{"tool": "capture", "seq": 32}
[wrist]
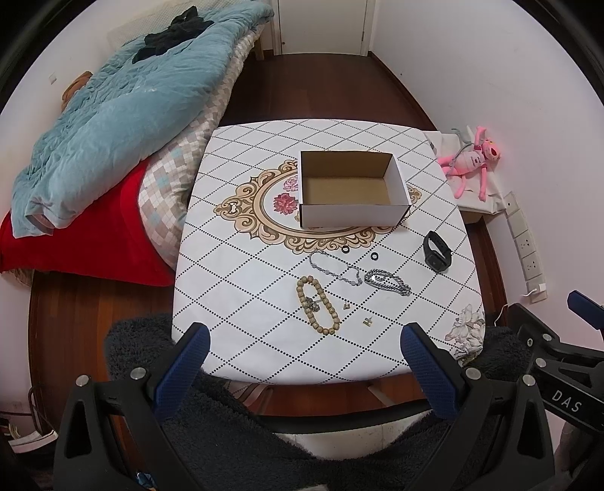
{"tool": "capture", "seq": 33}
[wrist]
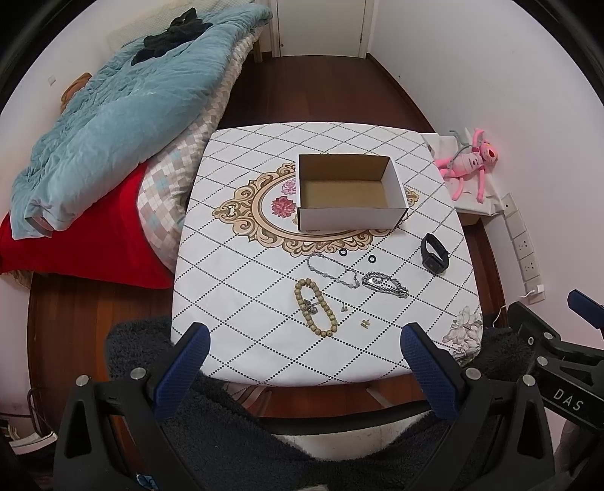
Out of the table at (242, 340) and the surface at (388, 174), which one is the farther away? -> The surface at (388, 174)
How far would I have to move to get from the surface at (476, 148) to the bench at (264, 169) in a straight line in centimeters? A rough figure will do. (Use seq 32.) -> 87 cm
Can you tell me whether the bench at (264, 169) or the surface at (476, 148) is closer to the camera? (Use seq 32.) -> The bench at (264, 169)
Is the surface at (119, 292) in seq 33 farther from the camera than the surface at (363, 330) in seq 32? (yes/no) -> Yes
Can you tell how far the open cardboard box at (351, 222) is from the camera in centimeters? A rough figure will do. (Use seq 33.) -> 38 cm
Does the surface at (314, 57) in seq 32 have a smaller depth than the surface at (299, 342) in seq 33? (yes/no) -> No
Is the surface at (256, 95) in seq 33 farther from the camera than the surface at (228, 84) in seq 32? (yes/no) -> Yes
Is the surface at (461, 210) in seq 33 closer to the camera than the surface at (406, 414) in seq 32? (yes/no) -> No
